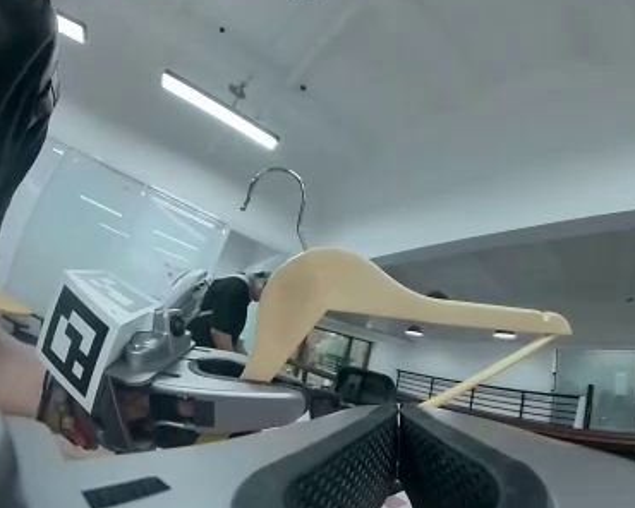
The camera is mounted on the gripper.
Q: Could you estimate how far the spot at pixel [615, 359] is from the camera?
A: I'd say 273cm.
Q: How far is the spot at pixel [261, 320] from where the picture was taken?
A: 18cm or so.
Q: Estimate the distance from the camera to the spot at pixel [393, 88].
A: The depth is 247cm.
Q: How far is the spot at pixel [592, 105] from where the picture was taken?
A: Roughly 108cm.
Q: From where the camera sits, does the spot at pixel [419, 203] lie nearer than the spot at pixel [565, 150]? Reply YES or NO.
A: NO
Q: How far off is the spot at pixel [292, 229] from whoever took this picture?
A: It's about 385cm away.
